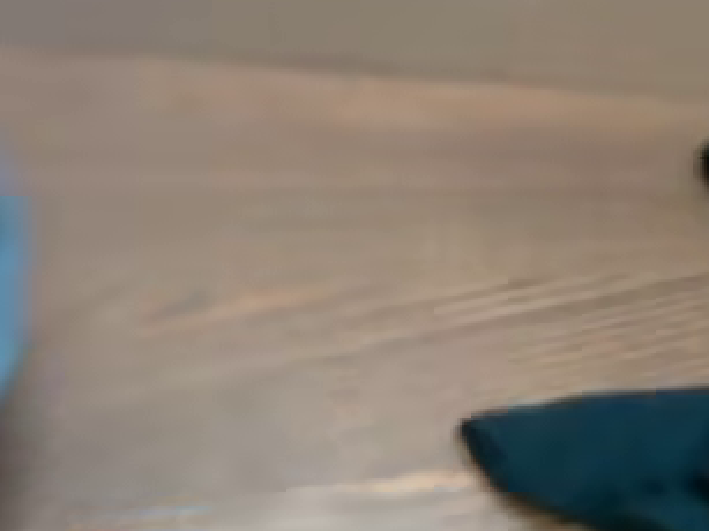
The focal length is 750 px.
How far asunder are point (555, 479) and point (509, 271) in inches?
6.22

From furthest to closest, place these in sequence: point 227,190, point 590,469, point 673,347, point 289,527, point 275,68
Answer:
point 275,68 → point 227,190 → point 673,347 → point 590,469 → point 289,527

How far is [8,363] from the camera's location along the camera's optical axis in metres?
0.22

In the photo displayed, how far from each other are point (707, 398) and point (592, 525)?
11.3 cm

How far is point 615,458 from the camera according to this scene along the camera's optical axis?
1.061 feet

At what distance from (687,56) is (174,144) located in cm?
46.9

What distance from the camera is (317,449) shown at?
0.32 meters

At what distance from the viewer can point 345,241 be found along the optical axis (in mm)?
438

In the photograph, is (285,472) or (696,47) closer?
(285,472)

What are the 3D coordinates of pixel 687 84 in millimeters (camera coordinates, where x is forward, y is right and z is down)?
(687, 318, -177)

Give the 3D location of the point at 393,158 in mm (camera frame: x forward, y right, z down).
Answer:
(522, 29, -73)

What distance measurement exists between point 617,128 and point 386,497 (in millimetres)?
454

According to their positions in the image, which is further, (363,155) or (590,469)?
(363,155)

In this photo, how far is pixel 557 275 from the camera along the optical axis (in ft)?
1.47

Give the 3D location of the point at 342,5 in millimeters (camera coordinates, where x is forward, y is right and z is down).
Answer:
(579, -5, -191)

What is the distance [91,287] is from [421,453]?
0.17 m

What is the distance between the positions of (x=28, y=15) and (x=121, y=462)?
0.36m

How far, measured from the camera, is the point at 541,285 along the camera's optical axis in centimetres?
43.7

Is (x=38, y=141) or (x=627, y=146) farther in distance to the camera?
(x=627, y=146)

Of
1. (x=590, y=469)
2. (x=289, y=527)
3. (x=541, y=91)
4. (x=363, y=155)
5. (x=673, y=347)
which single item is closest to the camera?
(x=289, y=527)

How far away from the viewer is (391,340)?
379mm

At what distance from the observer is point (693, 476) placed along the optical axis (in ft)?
1.05

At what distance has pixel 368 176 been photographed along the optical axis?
49.7 cm
